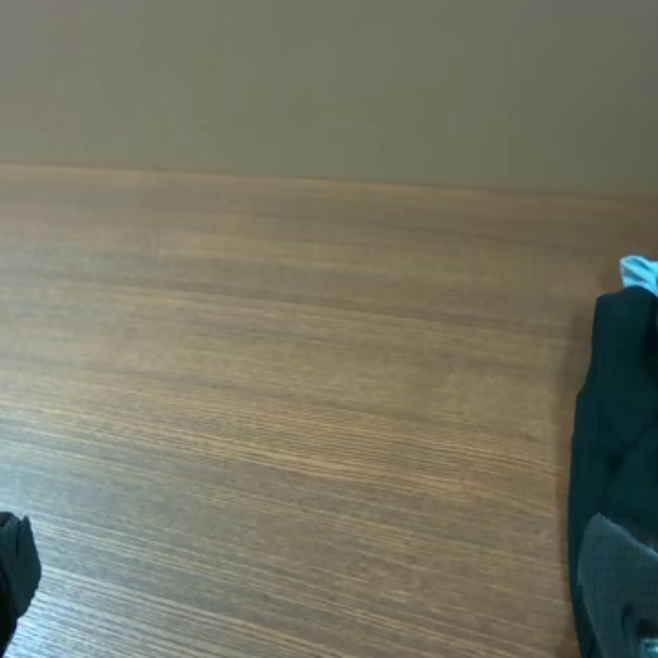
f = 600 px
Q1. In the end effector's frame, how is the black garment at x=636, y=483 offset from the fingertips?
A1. Right: 0.150m, down: 0.107m, forward: 0.147m.

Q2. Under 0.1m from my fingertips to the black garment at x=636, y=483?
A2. No.

